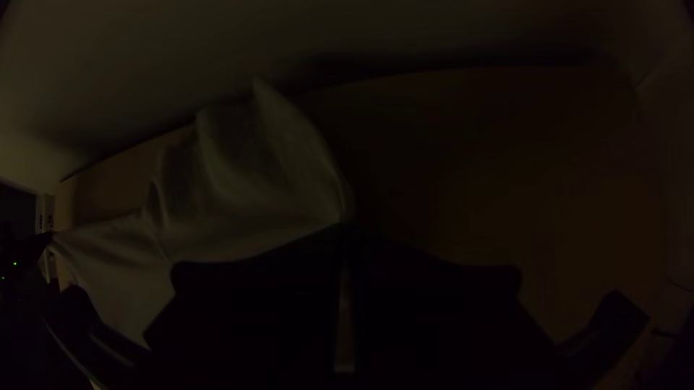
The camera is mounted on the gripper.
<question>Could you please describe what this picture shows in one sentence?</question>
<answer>A very dimly lit view from above the dark jaws of a gripper shows a pale piece of fabric lying on a brownish surface, with a plain wall-like area behind it.</answer>
<question>What's the depth to the point at x=239, y=195? I need it in inches. Return JSON.</question>
<answer>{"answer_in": 5.7}</answer>
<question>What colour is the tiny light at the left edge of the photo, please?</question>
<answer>Green</answer>
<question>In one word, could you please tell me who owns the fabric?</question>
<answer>Unknown</answer>
<question>Give the 3D distance separating the point at x=442, y=60 and the point at x=311, y=28. I need it in inches. Return JSON.</question>
<answer>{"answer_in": 4.7}</answer>
<question>Depth-wise, the point at x=442, y=60 or the point at x=443, y=115: which comes first? Return JSON.</question>
<answer>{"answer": "point at x=443, y=115"}</answer>
<question>Not the pixel distance, the real one: how far is the point at x=457, y=250 from the point at x=239, y=195? I need it in inches. Return JSON.</question>
<answer>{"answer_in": 5.5}</answer>
